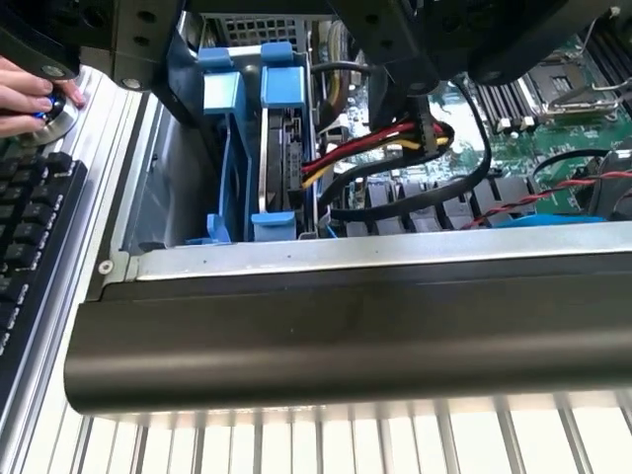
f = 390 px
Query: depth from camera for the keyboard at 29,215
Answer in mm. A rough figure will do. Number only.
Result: 314
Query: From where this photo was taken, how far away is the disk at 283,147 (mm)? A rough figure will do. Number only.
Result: 178
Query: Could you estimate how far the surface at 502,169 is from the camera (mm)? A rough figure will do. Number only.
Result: 317
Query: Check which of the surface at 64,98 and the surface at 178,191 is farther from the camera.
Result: surface at 64,98
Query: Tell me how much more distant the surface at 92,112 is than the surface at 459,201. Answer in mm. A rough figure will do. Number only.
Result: 196
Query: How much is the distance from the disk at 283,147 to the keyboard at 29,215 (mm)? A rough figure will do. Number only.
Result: 260
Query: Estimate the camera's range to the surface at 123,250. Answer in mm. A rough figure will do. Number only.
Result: 137
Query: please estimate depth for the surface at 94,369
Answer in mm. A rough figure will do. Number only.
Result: 115
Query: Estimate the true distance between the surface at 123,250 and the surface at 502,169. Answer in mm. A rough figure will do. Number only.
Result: 291
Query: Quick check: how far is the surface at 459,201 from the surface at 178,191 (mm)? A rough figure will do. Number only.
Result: 159
